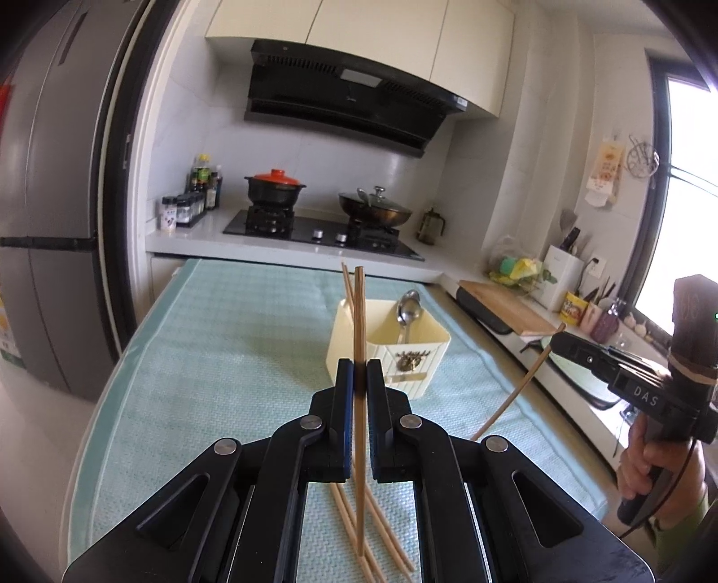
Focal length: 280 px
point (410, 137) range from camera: 45.4 inches.
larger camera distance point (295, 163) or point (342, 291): Point (295, 163).
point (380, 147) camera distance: 49.5 inches.
